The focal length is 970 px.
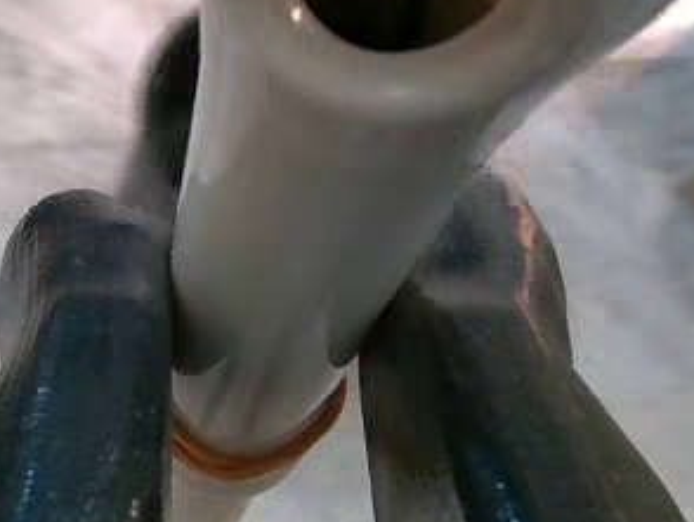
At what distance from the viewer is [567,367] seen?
75 mm

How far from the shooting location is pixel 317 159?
0.212 ft

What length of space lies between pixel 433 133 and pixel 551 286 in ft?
0.088

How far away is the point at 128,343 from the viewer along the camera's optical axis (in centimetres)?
6.9

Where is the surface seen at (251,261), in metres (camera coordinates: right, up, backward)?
(-0.008, 0.000, -0.076)

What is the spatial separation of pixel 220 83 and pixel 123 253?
0.070 feet

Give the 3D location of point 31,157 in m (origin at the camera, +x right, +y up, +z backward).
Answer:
(-0.302, 0.099, -0.888)

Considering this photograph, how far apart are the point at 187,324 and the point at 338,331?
1.4cm

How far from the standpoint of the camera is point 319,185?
0.066 metres

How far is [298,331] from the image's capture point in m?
0.085

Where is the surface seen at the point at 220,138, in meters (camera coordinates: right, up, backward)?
(-0.009, 0.009, -0.067)

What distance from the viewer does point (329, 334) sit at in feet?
0.284

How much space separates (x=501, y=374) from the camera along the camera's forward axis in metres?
0.071

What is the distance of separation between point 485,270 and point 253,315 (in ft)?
0.065

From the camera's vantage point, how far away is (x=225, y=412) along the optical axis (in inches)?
3.98

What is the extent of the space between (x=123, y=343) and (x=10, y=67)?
926 millimetres

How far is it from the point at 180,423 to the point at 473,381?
4.4cm

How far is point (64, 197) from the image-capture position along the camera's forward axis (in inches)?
3.44
